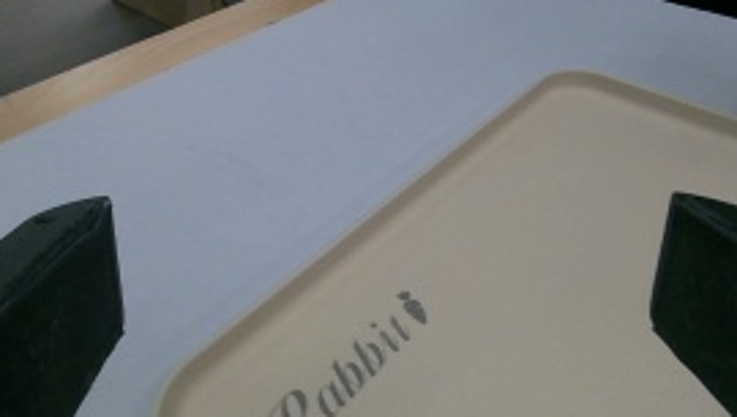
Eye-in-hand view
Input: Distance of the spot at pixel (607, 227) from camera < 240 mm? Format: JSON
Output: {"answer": false}
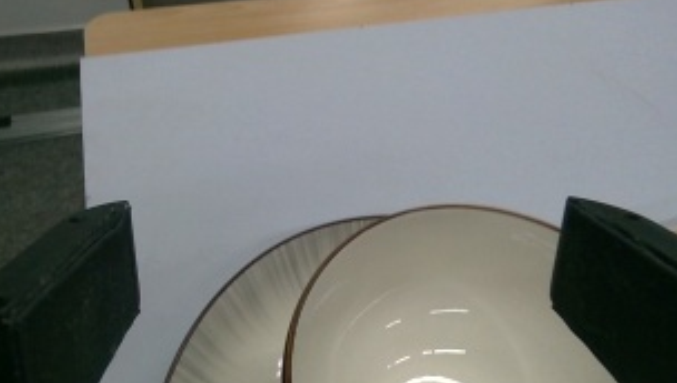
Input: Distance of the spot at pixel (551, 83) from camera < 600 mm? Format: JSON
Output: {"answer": true}
